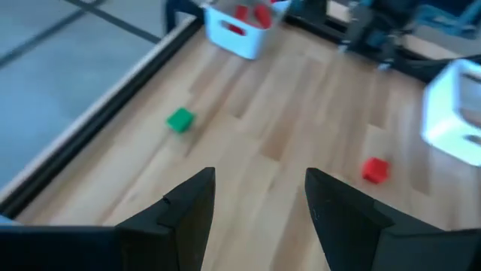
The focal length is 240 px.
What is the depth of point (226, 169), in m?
0.388
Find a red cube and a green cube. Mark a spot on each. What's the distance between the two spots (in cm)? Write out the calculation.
Red cube: pixel (375, 169), depth ≈ 39.9 cm
Green cube: pixel (179, 119), depth ≈ 39.7 cm
Gap in the image plane ≈ 33.3 cm
Depth gap = 39.9 - 39.7 = 0.2 cm
Total distance = √(gap in the image plane² + depth gap²) = √(33.3² + 0.2²) = 33.3 cm
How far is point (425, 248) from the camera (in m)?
0.049
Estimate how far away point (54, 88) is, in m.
1.413
